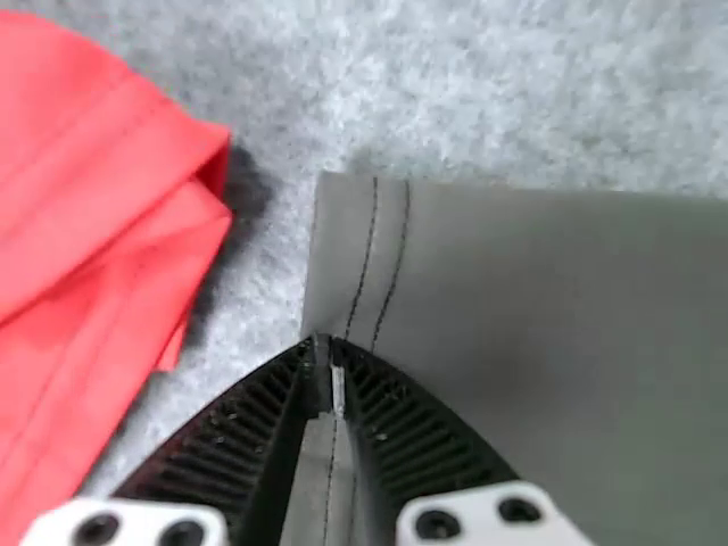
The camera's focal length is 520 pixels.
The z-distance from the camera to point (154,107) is 8.0 cm.
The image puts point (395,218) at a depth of 12.4 cm.
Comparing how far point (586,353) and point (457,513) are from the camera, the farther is point (586,353).
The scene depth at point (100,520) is 7.3 cm.
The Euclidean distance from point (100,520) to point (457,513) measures 5.0 cm.
